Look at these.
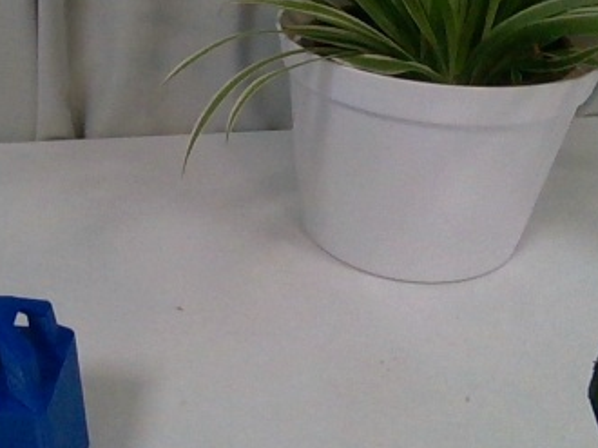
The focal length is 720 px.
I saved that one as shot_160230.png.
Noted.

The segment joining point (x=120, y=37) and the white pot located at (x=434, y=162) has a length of 27 centimeters.
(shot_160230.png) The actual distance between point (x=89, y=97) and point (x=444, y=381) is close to 35 centimeters.
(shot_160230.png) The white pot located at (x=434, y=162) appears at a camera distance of 38 centimeters.
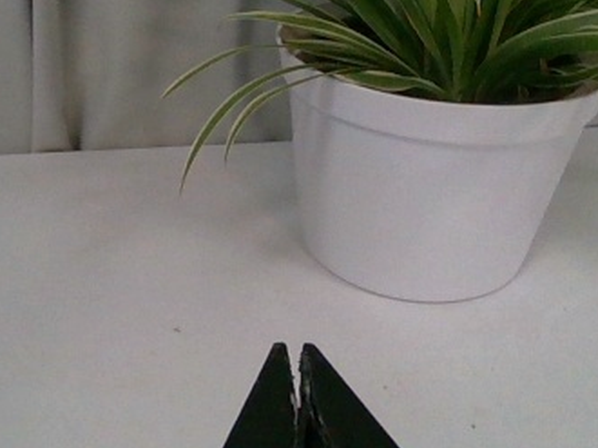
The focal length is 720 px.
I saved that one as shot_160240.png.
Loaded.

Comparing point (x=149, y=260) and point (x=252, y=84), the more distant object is point (x=149, y=260).
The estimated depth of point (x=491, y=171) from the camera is 36 centimeters.
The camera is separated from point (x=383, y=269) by 42 centimeters.
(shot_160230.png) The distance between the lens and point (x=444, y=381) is 37 centimeters.
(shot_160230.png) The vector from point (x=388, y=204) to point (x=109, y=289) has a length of 17 centimeters.
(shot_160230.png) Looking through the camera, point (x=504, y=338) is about 40 centimeters away.
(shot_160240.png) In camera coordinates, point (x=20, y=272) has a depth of 42 centimeters.
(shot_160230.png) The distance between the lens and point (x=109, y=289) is 41 centimeters.
